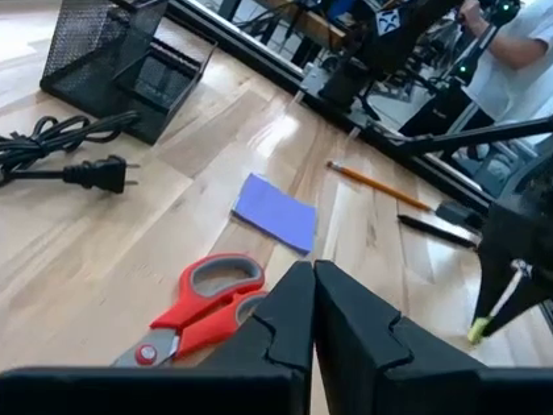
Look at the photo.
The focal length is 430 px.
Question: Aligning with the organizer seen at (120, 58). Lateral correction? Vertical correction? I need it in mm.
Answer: left: 151 mm, then up: 52 mm

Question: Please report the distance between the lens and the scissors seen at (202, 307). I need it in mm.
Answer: 252 mm

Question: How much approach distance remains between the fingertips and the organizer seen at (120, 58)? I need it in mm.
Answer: 296 mm

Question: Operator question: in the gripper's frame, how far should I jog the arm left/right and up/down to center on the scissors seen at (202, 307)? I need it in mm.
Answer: left: 57 mm, then down: 85 mm

